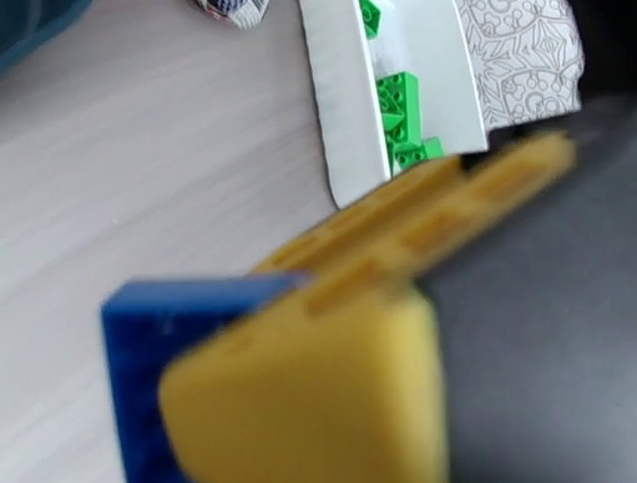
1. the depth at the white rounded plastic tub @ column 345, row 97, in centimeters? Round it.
35 cm.
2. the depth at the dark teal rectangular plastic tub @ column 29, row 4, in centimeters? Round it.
22 cm.
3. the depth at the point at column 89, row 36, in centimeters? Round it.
26 cm.
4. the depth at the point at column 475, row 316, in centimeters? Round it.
4 cm.
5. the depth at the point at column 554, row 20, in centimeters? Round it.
51 cm.
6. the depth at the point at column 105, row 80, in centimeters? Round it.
27 cm.
